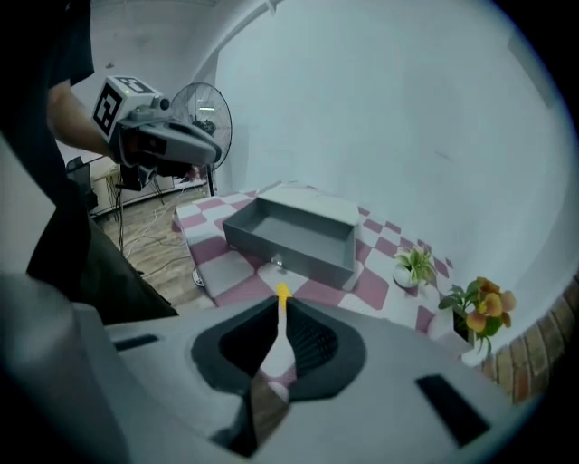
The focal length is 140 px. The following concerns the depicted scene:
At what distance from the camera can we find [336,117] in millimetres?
456

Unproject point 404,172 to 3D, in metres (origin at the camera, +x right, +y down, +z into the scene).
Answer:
(0.403, -0.203, 0.371)

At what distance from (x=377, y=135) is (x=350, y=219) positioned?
1.286 feet

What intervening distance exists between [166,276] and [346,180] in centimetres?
147.0

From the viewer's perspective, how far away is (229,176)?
4.269 ft

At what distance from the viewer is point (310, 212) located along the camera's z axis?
0.949 feet

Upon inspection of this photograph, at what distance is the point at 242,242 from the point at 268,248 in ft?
0.178

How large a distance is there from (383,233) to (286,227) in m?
0.322

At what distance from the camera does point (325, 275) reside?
0.691 ft

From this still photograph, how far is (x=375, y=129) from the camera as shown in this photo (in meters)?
0.380

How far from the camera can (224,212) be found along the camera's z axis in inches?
14.52

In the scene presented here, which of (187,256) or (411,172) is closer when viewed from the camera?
(411,172)

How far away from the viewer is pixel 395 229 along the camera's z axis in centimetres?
42.8

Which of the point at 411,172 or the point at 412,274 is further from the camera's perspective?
the point at 411,172

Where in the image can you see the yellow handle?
(282, 293)

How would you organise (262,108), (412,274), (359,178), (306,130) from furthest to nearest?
(262,108), (306,130), (359,178), (412,274)

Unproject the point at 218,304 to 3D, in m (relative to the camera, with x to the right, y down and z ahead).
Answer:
(-0.101, 0.104, 0.169)

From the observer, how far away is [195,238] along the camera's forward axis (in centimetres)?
26.6

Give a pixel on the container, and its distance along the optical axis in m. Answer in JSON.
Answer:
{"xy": [294, 238], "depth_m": 0.309}
